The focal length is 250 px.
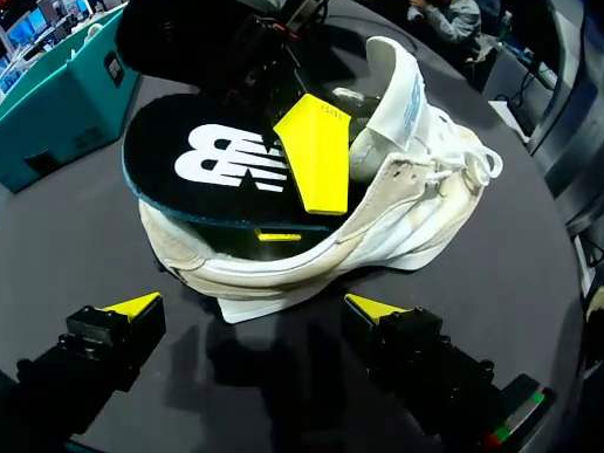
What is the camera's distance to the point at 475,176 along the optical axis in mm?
161

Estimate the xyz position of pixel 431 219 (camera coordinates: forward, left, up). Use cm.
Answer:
(15.3, -8.9, 0.3)

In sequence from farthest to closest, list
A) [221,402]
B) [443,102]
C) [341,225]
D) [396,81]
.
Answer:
[443,102] > [221,402] > [341,225] > [396,81]

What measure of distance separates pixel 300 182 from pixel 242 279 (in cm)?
5.4

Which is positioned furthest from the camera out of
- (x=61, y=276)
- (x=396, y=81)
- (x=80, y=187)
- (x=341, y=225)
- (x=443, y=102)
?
(x=443, y=102)

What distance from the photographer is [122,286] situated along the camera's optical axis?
0.591 ft

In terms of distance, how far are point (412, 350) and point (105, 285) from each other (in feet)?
0.815

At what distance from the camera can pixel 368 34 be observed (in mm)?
390

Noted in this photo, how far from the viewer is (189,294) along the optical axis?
0.183m

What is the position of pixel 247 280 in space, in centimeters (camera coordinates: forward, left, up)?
(11.0, 2.4, -2.5)

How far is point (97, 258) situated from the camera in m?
0.189

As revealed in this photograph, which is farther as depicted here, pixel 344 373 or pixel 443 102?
pixel 443 102

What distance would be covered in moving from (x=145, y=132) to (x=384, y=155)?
0.090m

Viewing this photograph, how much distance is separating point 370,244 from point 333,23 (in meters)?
0.539

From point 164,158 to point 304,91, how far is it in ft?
0.182

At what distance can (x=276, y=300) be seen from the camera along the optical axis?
165 millimetres

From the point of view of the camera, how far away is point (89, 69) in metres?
0.173

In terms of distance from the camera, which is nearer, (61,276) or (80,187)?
(61,276)

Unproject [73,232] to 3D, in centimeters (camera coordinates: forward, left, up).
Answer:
(19.8, 26.5, -1.3)

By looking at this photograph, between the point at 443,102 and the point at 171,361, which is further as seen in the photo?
the point at 443,102

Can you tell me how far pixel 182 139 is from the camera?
67 millimetres

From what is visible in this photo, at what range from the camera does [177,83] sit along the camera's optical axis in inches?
12.12

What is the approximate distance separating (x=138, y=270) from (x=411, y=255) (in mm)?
232
